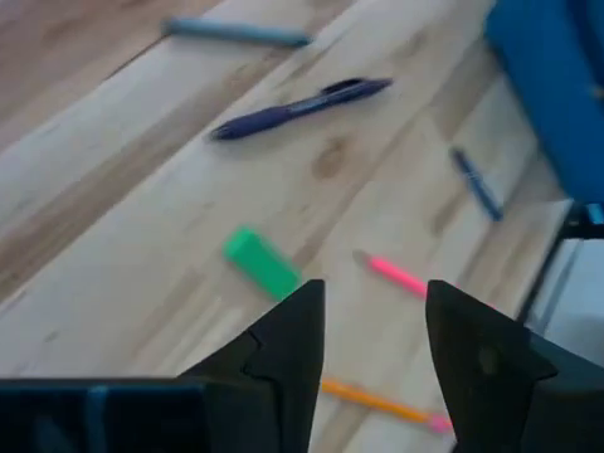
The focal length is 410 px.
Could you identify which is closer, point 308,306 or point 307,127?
point 308,306

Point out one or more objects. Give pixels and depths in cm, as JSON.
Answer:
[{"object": "orange pencil", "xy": [380, 403], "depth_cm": 28.6}, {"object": "purple pen", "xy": [298, 108], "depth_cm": 24.9}, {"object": "grey pen", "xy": [235, 32], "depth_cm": 23.3}, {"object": "green eraser", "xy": [261, 263], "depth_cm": 23.8}, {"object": "pink pencil", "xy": [393, 273], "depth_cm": 29.3}]

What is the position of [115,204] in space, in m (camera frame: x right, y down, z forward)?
(-0.088, -0.010, 0.204)

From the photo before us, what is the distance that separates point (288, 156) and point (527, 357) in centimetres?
20.7

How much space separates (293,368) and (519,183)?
399mm

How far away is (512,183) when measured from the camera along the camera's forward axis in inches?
15.11

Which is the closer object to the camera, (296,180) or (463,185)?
(296,180)

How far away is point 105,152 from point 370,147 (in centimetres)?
16.7

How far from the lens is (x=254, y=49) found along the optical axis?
0.243 meters

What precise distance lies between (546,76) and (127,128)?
34.9 centimetres

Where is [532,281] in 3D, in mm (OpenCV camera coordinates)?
(241, 57, 402)

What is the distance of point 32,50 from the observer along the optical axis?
188mm

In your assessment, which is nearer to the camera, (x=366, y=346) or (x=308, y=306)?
(x=308, y=306)

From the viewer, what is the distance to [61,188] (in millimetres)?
193

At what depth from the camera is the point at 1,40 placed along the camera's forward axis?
18.3 centimetres

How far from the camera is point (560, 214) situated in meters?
0.437

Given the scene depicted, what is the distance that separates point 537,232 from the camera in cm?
40.9

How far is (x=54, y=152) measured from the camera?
19.2 centimetres
